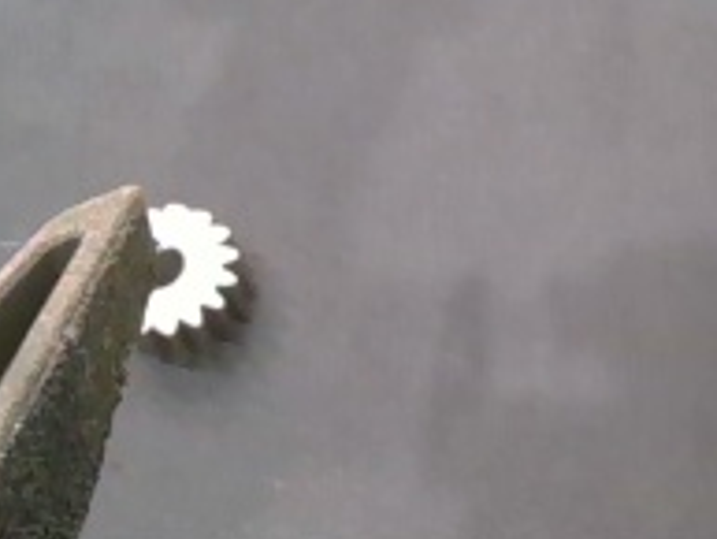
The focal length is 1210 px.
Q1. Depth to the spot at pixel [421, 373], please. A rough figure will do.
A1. It's 0.37 metres away.

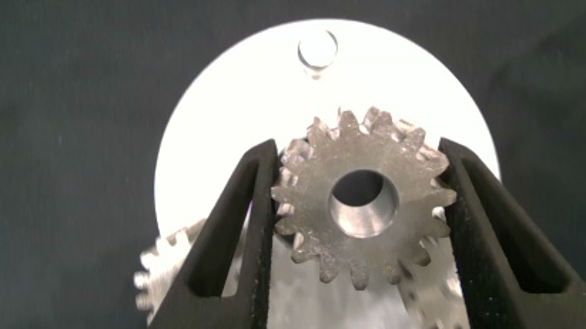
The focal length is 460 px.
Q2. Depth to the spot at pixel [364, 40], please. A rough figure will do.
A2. It's 0.18 metres away.

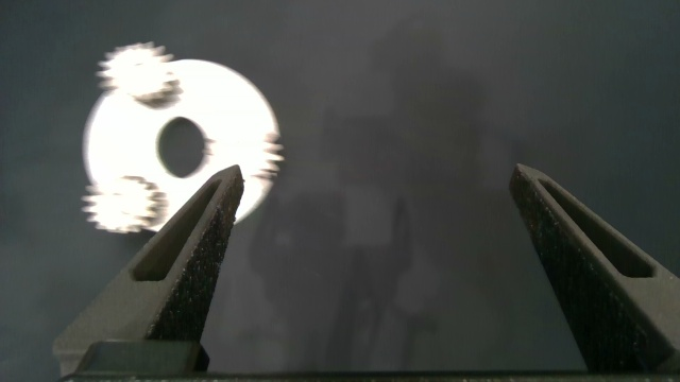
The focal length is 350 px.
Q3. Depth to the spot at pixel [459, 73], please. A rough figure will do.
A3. It's 0.31 metres away.

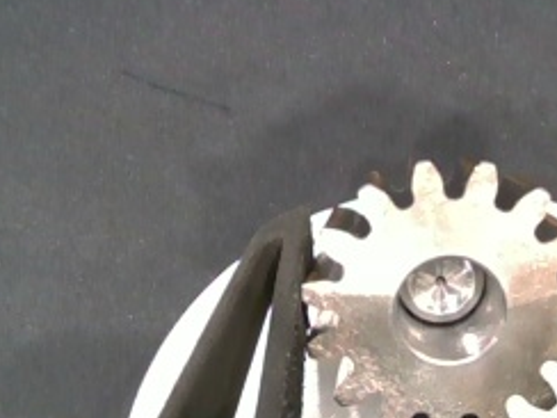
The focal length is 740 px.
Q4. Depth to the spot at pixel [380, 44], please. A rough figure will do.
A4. It's 0.15 metres away.

